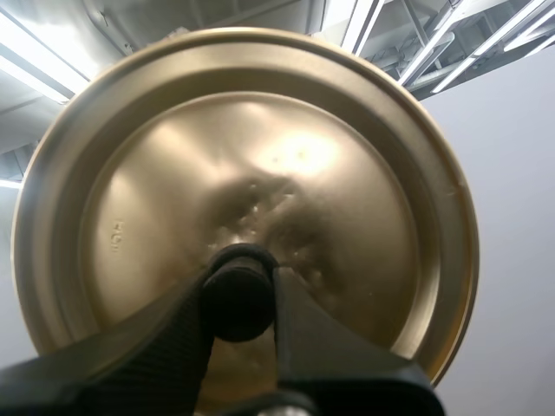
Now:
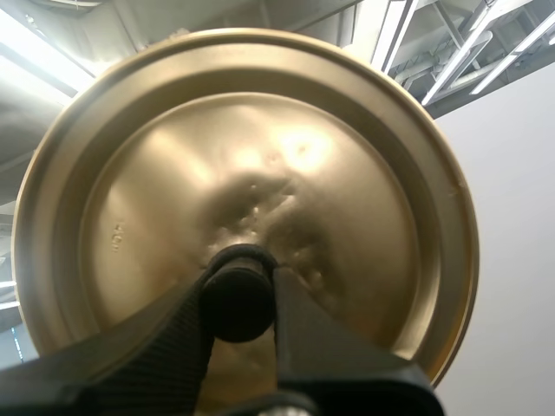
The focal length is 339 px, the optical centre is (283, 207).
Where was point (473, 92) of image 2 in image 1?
[434, 90]
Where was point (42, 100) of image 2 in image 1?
out of view
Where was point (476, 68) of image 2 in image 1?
[438, 68]
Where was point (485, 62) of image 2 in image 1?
[446, 63]
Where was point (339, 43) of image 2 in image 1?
[308, 30]
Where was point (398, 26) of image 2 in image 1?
[367, 18]
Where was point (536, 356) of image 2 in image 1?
[479, 347]
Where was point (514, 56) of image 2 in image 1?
[473, 59]
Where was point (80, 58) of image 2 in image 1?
[21, 17]
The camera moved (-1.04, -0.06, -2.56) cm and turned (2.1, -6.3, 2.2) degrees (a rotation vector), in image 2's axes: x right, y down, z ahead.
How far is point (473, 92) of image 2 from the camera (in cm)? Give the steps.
Same point in image 1: (434, 90)
Lens distortion: small
With the camera's turn undone = (434, 90) rotated by (-2.1, 6.3, -2.2) degrees = (474, 91)
Shift in x = 474 − 473 = 1 px, too small to triangulate
Depth ≈ 511.7 cm
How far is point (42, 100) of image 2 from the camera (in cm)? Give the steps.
Same point in image 1: out of view, so can't triangulate
Depth ≈ 192.0 cm
